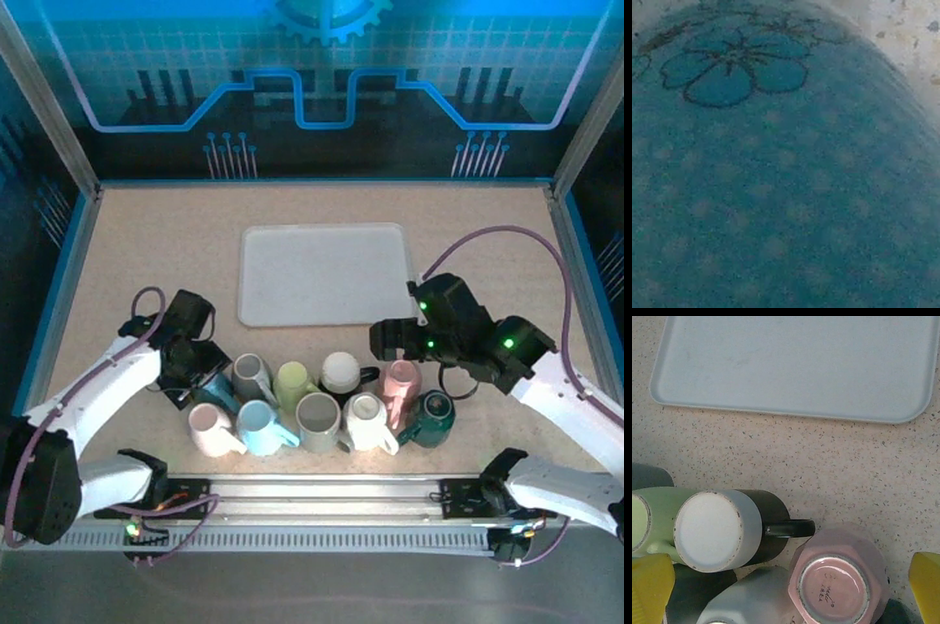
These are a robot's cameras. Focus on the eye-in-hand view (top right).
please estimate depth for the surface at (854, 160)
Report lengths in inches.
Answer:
Looking through the camera, the surface at (854, 160) is about 2.9 in away.
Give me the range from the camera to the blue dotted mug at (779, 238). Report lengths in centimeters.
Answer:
The blue dotted mug at (779, 238) sits 6.5 cm from the camera.
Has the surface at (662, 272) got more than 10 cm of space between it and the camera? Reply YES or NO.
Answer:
NO.
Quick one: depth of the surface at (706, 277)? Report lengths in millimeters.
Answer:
Measured from the camera, the surface at (706, 277) is 62 mm away.
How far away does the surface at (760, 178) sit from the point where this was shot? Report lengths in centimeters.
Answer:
From the lens, the surface at (760, 178) is about 7.1 cm away.
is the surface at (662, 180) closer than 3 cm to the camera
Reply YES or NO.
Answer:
NO.
